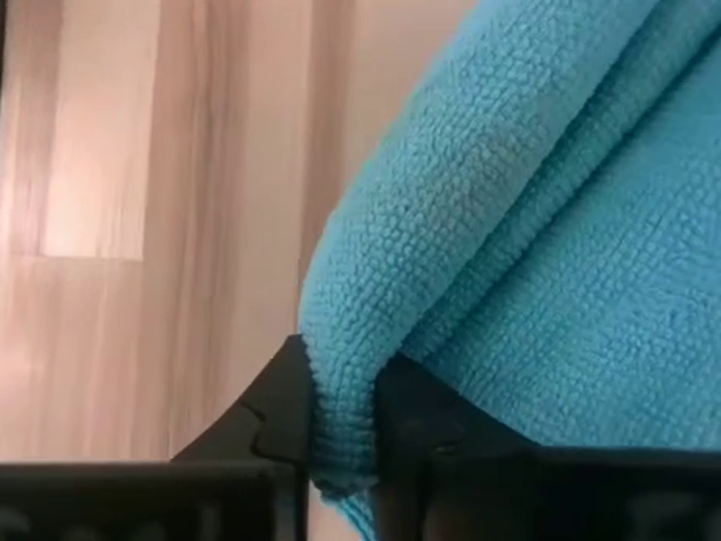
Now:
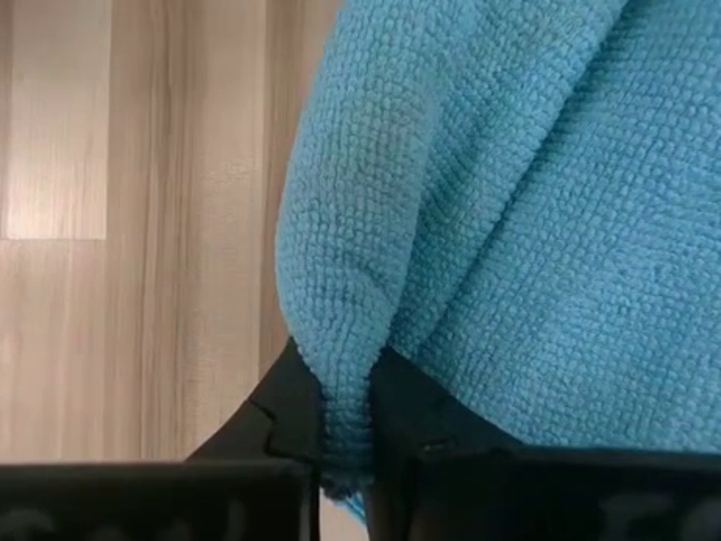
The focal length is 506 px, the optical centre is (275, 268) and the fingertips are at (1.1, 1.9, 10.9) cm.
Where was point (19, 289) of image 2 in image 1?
[54, 305]
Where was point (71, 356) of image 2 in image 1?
[103, 373]
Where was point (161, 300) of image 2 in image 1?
[196, 323]
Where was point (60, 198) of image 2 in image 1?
[98, 217]
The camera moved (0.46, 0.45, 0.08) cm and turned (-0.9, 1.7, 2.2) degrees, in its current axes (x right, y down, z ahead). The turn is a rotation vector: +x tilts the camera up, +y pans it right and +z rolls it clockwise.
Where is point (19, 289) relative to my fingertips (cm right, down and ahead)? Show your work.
In image 1: (54, 305)
Lens distortion: small
Without the rotation = (54, 305) rotated by (0.9, -1.7, -2.2) degrees = (38, 306)
Shift in x = 38 - 19 = 19 px
Pixels from centre = 38 - 275 = -237 px
Depth = (focal length * move right - pixels from centre * move ahead) / shift = (506 * 0.46 - (-237) * 0.08) / 19 = (232.76 - (-18.96)) / 19 = 251.72 / 19 = 13.2 cm
Right of the camera = (x - centre x) * depth / focal length = (19 - 275) * 13.2 / 506 = -6.7 cm
Down from the camera = (y - centre y) * depth / focal length = (289 - 268) * 13.2 / 506 = 0.5 cm
From the fingertips = (right, down, depth) - fingertips = (-6.7, 0.5, 13.2) - (1.1, 1.9, 10.9) = (-7.8, -1.4, 2.3) cm
Would closing now pinch that exact spot? no
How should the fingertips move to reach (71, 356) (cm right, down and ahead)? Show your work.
In image 1: (103, 373)
Lens distortion: small
Without the rotation = (103, 373) rotated by (0.9, -1.7, -2.2) degrees = (91, 373)
Shift in x = 91 - 71 = 20 px
Pixels from centre = 91 - 275 = -184 px
Depth = (focal length * move right - pixels from centre * move ahead) / shift = (506 * 0.46 - (-184) * 0.08) / 20 = (232.76 - (-14.72)) / 20 = 247.48 / 20 = 12.4 cm
Right of the camera = (x - centre x) * depth / focal length = (71 - 275) * 12.4 / 506 = -5.0 cm
Down from the camera = (y - centre y) * depth / focal length = (356 - 268) * 12.4 / 506 = 2.2 cm
From the fingertips = (right, down, depth) - fingertips = (-5.0, 2.2, 12.4) - (1.1, 1.9, 10.9) = (-6.1, 0.3, 1.5) cm
Would closing now pinch that exact spot? no
